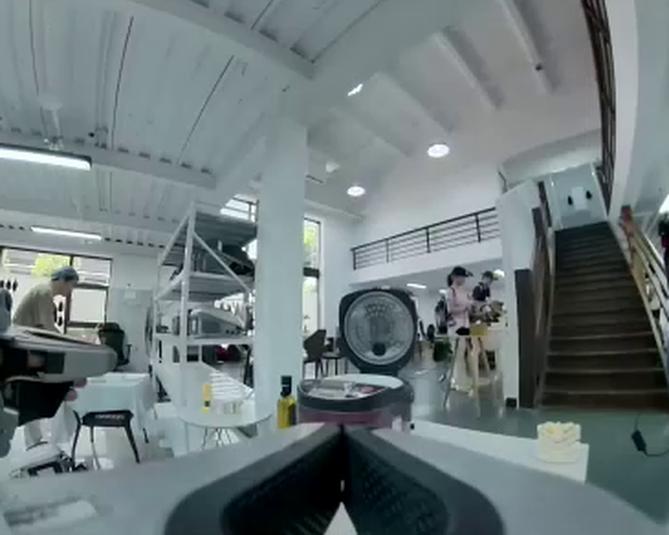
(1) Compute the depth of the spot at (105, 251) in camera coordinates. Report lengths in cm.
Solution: 478 cm
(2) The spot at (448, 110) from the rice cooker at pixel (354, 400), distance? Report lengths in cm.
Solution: 726 cm
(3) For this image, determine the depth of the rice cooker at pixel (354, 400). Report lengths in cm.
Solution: 51 cm
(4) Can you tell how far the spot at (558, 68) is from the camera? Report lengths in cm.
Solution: 399 cm
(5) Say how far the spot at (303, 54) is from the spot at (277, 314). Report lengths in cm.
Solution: 177 cm
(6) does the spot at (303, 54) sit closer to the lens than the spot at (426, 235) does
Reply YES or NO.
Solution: YES
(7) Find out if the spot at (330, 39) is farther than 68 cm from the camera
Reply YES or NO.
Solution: YES
